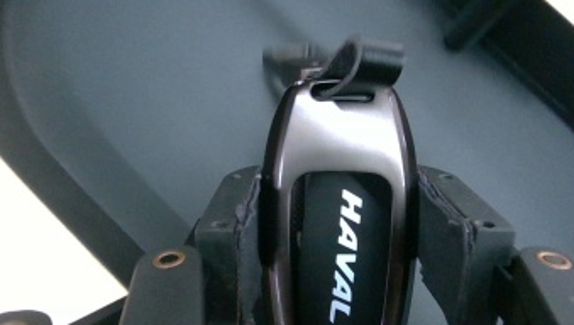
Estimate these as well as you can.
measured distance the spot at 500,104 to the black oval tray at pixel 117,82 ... 14.5 centimetres
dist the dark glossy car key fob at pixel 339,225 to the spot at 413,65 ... 8.6 centimetres
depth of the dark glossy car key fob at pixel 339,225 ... 8.3 centimetres
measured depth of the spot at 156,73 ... 14.1 centimetres
